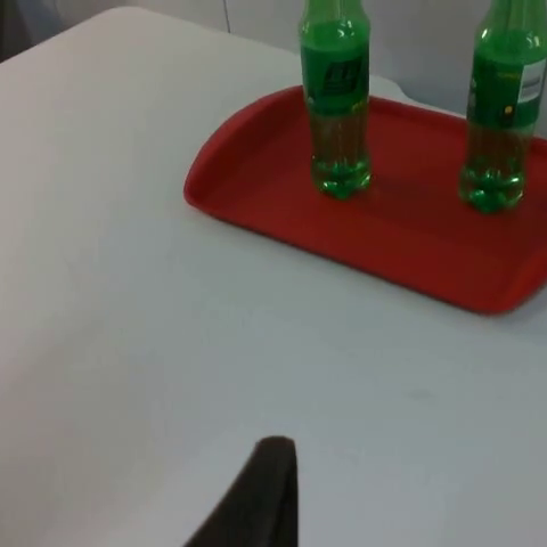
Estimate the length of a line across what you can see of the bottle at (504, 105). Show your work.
Real size ~ 5.9 cm
Endpoints: (468, 101), (539, 109)
Apparent size = sqrt((539 - 468)**2 + (109 - 101)**2) = 71 px
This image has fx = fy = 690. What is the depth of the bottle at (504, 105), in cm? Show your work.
Distance = focal length * real size / apparent size = 690 * 5.9 / 71 = 57.3 cm
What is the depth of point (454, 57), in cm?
77.7
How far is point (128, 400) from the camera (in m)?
0.530
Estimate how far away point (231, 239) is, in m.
0.655
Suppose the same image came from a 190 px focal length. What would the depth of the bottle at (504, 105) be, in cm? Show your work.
Distance = focal length * real size / apparent size = 190 * 5.9 / 71 = 15.8 cm
